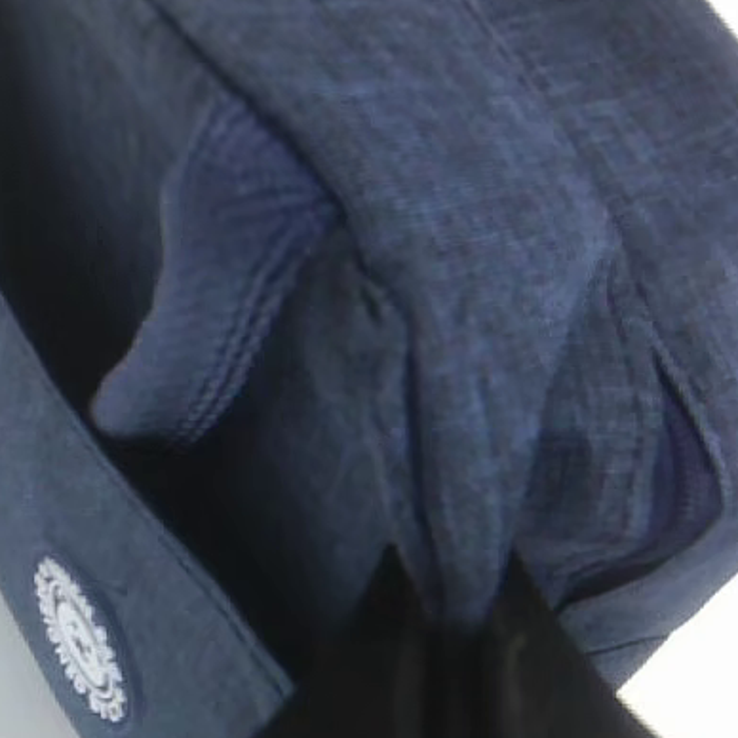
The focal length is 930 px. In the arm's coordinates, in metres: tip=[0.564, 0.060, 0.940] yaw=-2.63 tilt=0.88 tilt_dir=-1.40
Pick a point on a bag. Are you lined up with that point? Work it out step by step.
Bag: at (286, 259)
Going straight down, the gripper lands at: (215, 721)
Error right in the picture ≈ -0.030 m (measured in the arm's xy plane; from this camera angle, the point appears right of the landing spot)
Error up in the picture ≈ 0.031 m
Picture right, in the arm's axes = (cos(yaw), sin(yaw)) = (cos(-2.63), sin(-2.63)) = (-0.872, -0.490)
Picture up, in the arm's axes = (-sin(yaw), cos(yaw)) = (0.490, -0.872)
Move = error right × picture right + error up × picture up = -0.030 × (-0.872, -0.490) + 0.031 × (0.490, -0.872) = (0.041, -0.012) m
New position = tip + move = (0.564, 0.060) + (0.041, -0.012) = (0.605, 0.048) m
Distance to move = √(0.041² + (-0.012)²) = 0.043 m
Lined up (within 0.02 m)? 0.043 ≥ 0.02, so no
